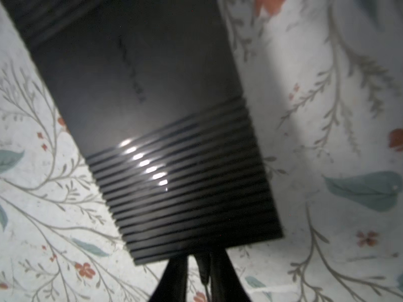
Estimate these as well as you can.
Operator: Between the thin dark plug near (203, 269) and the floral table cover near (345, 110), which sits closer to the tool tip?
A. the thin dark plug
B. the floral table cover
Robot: A. the thin dark plug
